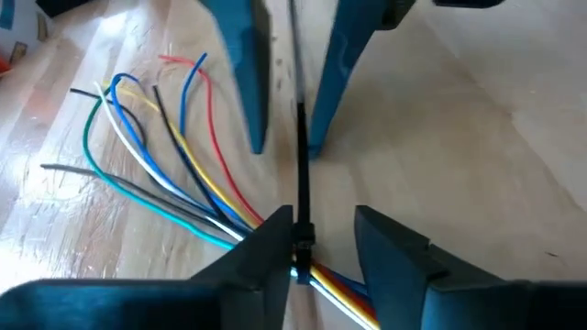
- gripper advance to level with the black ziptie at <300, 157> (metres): 0.034
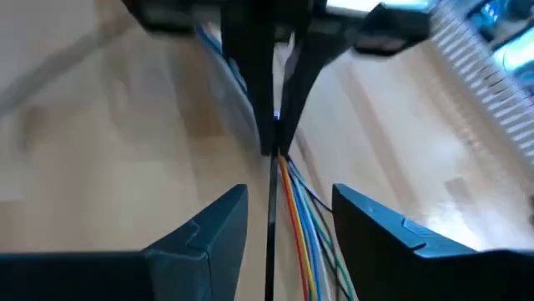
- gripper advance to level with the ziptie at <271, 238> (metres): 0.051
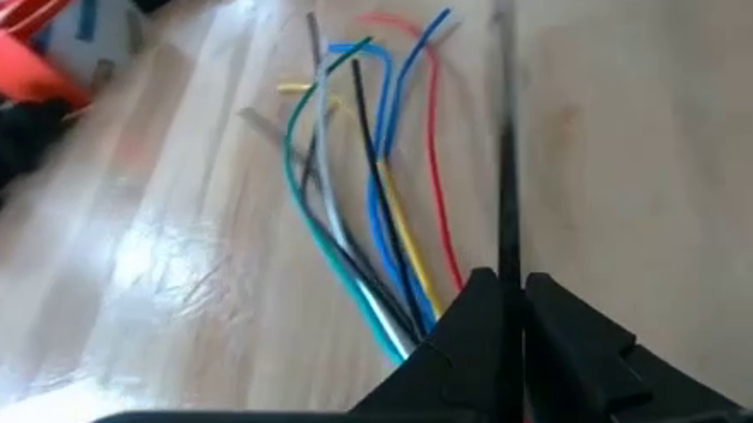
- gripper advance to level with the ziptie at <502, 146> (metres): 0.064
